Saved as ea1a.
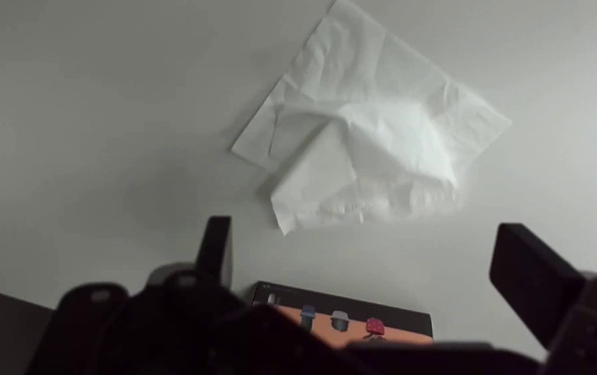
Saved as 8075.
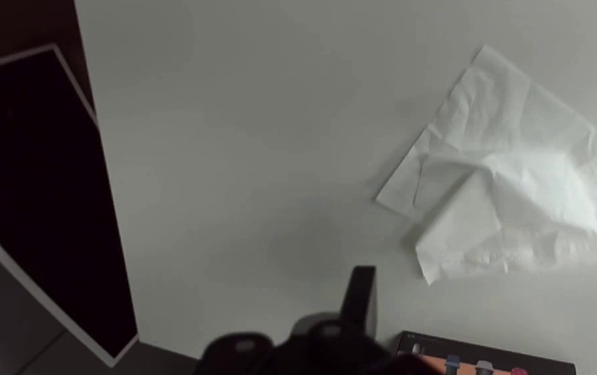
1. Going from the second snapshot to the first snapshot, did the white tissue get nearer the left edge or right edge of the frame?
Left edge
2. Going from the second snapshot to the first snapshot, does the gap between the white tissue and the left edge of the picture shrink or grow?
Shrink
